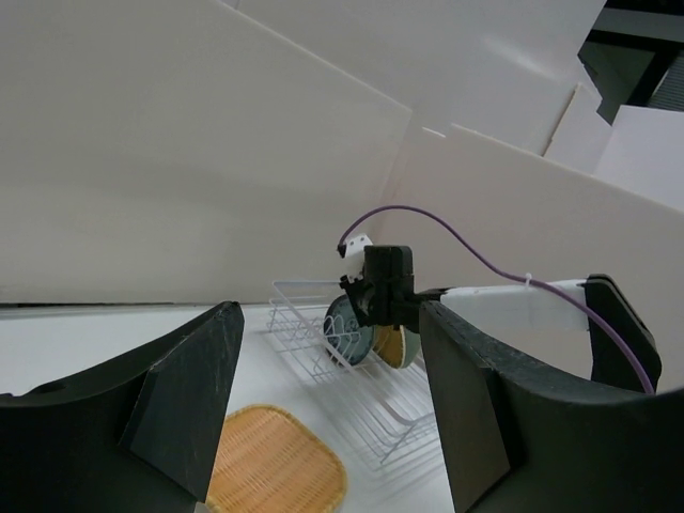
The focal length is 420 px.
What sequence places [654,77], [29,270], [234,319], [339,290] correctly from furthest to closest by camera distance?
[654,77], [339,290], [29,270], [234,319]

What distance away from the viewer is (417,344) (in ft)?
2.85

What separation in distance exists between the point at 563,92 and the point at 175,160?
1489 millimetres

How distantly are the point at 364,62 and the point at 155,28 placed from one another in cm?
45.2

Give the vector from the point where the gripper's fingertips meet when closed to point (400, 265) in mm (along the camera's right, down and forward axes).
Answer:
(86, -12, 462)

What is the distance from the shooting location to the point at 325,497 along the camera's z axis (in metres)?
0.55

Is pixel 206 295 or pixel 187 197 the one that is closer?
pixel 187 197

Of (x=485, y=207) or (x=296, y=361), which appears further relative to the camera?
(x=485, y=207)

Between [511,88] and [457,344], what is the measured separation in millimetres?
1457

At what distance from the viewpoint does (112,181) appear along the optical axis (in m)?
0.69

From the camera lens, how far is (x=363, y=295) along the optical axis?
648 mm

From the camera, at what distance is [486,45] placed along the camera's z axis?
1.16 meters

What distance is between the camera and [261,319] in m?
0.94

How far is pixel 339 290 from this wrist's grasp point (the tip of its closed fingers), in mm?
1054

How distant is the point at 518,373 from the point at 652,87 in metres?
4.78

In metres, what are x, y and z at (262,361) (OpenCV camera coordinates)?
(-0.158, 0.189, 0.798)

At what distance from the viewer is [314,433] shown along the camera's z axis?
2.233 feet

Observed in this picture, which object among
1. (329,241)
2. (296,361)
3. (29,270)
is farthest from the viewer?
(329,241)

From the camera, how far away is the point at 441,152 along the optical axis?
1.04 m

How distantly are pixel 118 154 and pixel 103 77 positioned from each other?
117mm

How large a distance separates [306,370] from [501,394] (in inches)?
30.81

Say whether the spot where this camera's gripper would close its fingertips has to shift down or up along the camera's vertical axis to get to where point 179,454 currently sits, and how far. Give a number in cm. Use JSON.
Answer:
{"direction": "down", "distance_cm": 2.8}

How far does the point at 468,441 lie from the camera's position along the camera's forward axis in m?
0.09

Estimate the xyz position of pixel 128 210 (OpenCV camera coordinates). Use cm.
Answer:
(-38.0, -9.2, 73.0)

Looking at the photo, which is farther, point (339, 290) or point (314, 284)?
point (339, 290)

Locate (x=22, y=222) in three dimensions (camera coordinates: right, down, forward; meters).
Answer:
(-0.498, -0.061, 0.638)

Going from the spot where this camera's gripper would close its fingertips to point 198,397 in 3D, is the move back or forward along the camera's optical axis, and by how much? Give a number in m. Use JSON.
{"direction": "back", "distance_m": 0.043}
